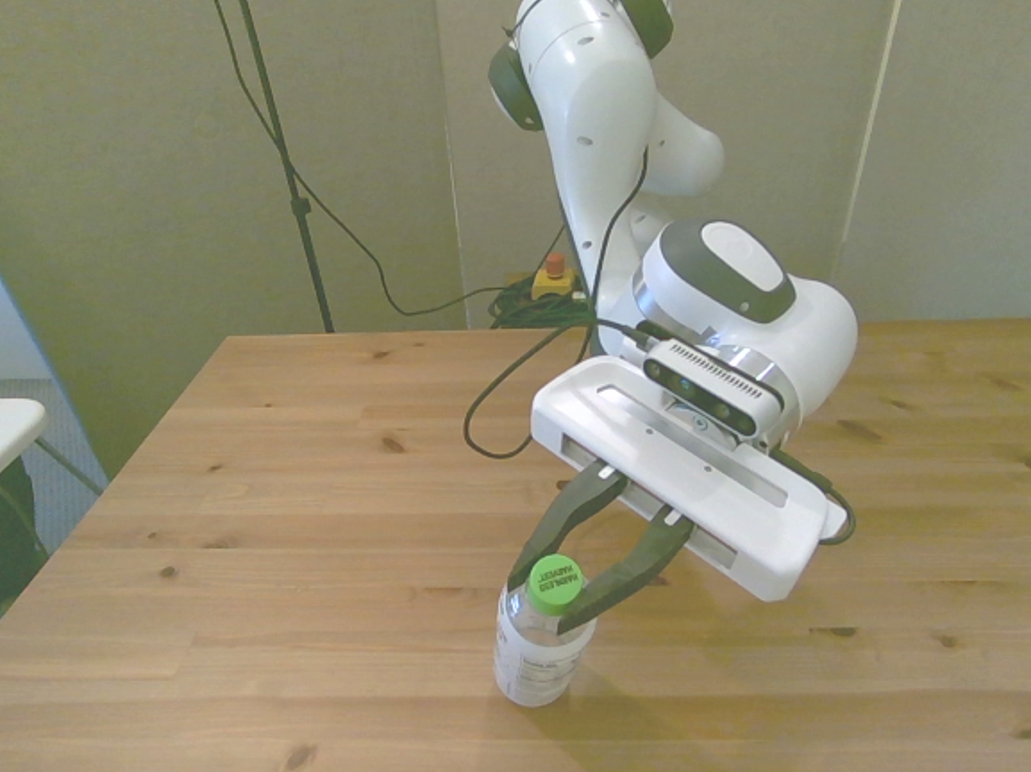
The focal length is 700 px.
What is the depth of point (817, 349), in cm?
49.3
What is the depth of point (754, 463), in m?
0.44
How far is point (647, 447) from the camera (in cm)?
44.4
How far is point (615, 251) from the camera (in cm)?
61.7
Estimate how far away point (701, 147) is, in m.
0.63
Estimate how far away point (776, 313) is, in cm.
47.7
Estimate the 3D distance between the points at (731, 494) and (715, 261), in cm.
15.9
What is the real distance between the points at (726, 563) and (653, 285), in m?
0.21
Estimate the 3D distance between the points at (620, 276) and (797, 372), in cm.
15.7
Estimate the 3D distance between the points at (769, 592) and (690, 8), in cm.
46.8
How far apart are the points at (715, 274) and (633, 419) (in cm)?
11.5
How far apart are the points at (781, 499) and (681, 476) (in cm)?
6.1
